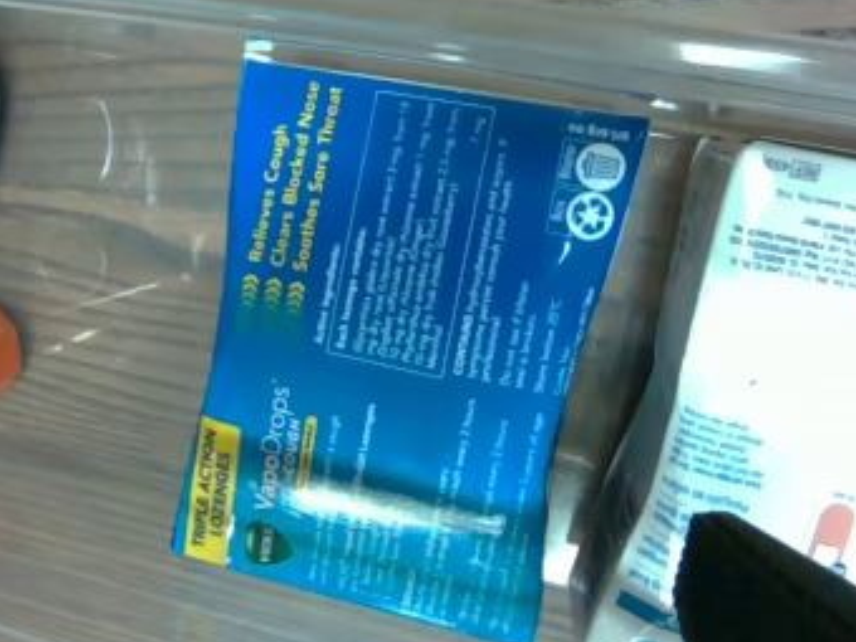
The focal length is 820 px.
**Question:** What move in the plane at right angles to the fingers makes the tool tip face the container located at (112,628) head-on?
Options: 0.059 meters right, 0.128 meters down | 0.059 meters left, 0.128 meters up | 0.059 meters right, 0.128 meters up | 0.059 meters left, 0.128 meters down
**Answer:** 0.059 meters left, 0.128 meters down

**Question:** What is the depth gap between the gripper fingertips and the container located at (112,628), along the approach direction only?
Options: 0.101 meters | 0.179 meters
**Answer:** 0.101 meters

